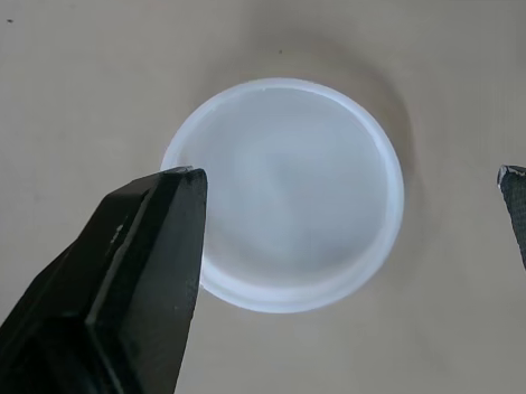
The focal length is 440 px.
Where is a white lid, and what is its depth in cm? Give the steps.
Position in the image: (289, 214)
Endpoints: (251, 81), (327, 304)
Size in the image = sqrt((327 - 251)^2 + (304 - 81)^2) = 236 px
Real size: about 6.2 cm
Depth = focal length * real size / size in the image = 440 * 6.2 / 236 = 11.6 cm
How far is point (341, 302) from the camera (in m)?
0.12
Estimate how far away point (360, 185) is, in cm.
11.7
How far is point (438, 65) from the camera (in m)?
0.12
